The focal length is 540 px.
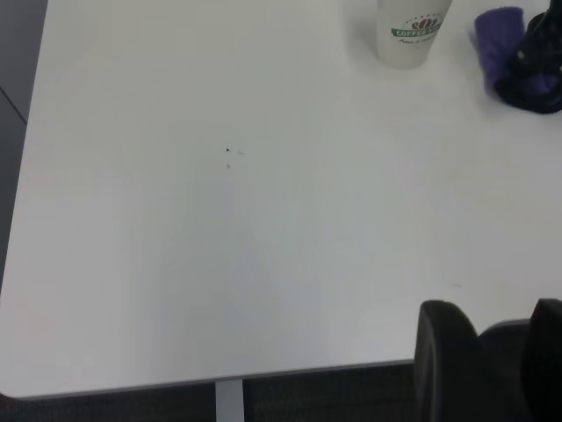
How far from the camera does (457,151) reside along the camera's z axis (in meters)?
0.561

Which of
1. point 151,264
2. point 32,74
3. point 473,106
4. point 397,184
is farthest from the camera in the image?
point 32,74

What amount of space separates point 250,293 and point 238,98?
0.227 m

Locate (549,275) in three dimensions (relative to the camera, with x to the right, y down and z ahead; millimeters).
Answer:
(241, 54, 500)

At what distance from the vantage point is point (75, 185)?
21.68 inches

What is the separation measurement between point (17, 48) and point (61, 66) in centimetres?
50.9

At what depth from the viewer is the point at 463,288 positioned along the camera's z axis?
495 mm

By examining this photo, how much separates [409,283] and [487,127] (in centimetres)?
20.1

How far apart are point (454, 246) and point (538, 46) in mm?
210

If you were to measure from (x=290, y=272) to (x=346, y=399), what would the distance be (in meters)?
0.816

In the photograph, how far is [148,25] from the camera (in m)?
0.647

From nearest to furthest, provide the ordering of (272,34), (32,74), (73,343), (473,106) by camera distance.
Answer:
(73,343) < (473,106) < (272,34) < (32,74)

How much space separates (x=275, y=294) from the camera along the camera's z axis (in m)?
0.496

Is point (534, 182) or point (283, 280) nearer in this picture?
point (283, 280)

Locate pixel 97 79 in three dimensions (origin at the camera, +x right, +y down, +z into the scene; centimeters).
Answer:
(-21.3, -15.6, 61.2)

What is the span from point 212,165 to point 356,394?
0.844 metres

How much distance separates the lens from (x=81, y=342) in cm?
48.0

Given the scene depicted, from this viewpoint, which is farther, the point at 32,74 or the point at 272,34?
the point at 32,74

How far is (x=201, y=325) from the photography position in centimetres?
48.4

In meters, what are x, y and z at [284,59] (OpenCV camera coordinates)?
(-0.002, -0.182, 0.620)

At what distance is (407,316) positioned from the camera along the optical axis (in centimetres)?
48.4

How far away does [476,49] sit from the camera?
2.042ft

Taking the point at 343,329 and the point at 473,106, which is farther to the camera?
the point at 473,106
